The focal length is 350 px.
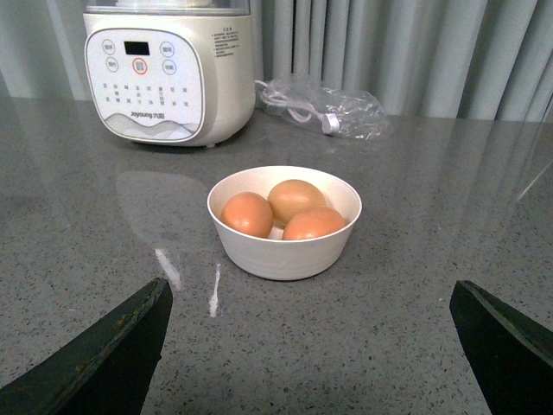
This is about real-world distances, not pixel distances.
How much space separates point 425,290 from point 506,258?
91mm

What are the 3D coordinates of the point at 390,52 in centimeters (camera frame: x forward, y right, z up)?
(62.5, 20.6, 29.2)

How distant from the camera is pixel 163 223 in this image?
32.0 centimetres

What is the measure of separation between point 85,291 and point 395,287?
222mm

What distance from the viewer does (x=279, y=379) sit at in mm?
186

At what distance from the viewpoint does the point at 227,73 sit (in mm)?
427

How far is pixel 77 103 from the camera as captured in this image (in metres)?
0.720

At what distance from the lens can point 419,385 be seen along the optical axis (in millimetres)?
183

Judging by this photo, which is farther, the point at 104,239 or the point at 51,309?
the point at 104,239

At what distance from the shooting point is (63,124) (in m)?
0.589

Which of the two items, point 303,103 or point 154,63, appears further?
point 303,103

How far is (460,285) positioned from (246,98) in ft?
1.457

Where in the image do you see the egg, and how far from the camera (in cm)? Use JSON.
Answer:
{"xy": [248, 213], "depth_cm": 26.0}

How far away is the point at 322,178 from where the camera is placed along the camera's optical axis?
0.996 feet

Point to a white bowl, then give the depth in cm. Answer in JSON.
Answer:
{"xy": [285, 246], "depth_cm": 22.0}

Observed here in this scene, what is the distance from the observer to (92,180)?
39.7cm

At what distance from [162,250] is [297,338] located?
0.454 feet

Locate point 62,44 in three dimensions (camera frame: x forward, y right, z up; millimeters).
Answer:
(666, -420, 327)

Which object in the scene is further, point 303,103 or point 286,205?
point 303,103
